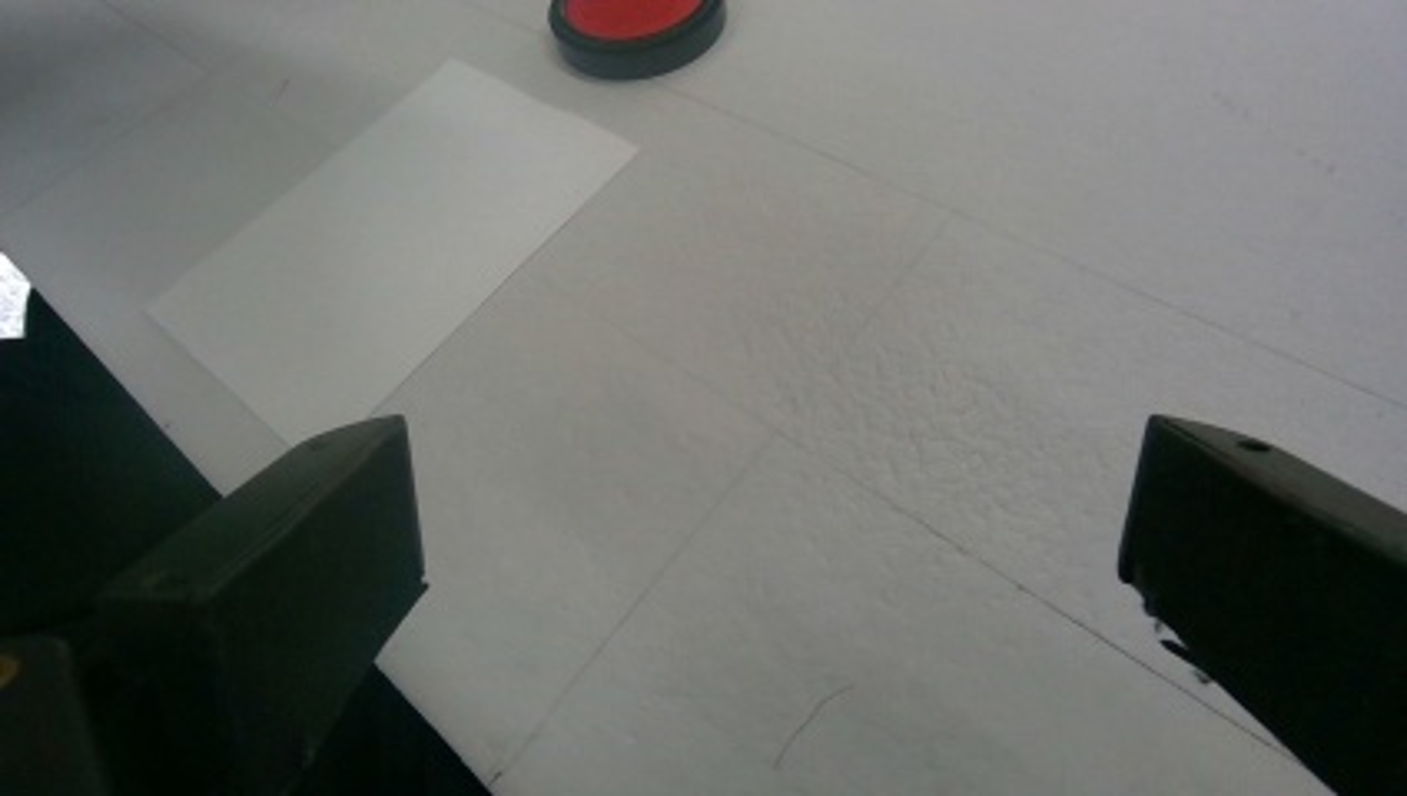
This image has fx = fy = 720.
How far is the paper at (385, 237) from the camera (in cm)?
25.4
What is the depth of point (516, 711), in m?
0.166
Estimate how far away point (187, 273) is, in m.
0.252
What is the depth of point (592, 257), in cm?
23.1
